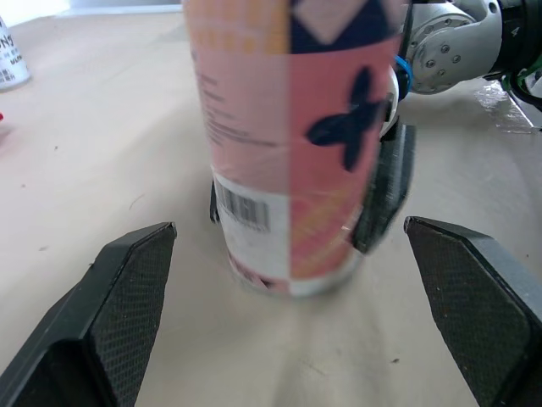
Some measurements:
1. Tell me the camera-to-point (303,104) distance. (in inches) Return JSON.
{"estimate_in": 3}
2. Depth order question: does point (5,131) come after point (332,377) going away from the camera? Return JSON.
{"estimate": true}
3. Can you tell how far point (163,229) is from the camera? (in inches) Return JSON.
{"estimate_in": 4}
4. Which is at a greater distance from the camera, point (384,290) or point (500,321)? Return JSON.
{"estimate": "point (384,290)"}
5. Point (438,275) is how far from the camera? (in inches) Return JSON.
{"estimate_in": 3}
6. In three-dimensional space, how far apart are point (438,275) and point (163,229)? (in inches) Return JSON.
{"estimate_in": 3}
